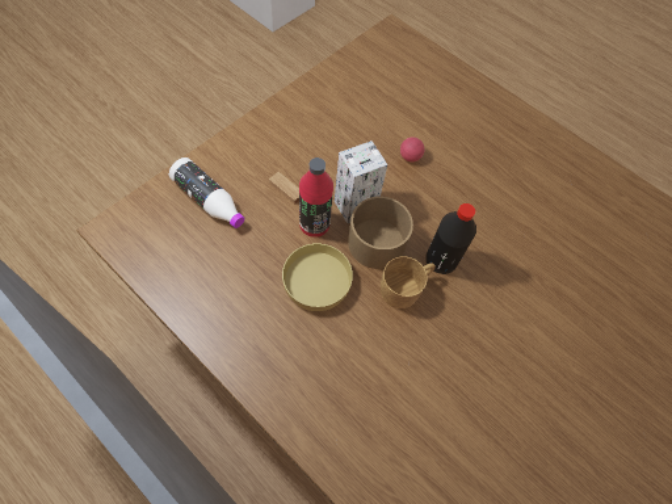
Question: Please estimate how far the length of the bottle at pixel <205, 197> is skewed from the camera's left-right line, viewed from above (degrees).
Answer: 43

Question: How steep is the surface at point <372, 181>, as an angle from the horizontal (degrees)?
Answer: 90

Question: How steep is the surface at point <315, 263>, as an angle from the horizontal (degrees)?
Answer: 0

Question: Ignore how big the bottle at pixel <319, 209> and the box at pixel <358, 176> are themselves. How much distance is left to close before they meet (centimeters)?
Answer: 3.2

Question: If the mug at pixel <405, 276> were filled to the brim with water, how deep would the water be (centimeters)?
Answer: 6.5

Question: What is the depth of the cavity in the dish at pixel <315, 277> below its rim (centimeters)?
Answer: 3.0

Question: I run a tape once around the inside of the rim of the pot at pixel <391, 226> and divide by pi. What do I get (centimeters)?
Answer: 11.7

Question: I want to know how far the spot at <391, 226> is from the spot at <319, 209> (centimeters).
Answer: 19.3

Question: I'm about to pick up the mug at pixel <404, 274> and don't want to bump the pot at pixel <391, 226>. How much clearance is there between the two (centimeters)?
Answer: 1.4

